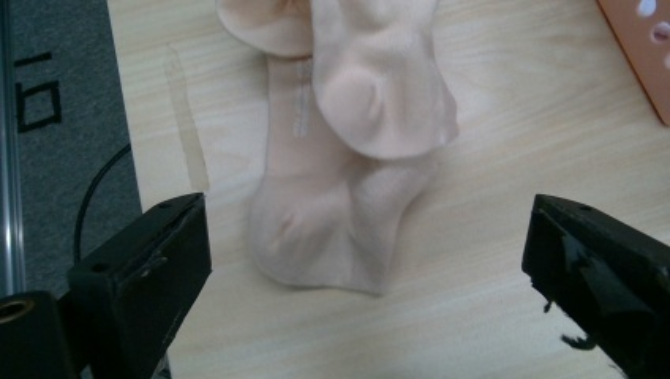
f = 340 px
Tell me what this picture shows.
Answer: Pale pink-beige socks lie on a light wood-grained table between two black gripper fingers, with part of an orange-brown object with holes at the upper right and a grey floor at the left.
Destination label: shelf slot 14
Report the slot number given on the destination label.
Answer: The destination is slot 14.
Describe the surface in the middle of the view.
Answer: It is a light, wood-grained tabletop.
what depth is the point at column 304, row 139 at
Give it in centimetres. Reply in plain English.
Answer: I'd estimate 18.2 centimeters.
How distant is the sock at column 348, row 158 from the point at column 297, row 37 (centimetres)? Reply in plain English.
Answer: The distance is about 7.3 centimeters.
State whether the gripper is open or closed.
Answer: It is open.
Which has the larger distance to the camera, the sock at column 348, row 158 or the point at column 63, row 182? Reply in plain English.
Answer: Probably the point at column 63, row 182.
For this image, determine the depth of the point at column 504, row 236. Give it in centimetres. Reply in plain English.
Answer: I'd estimate 17.0 centimeters.
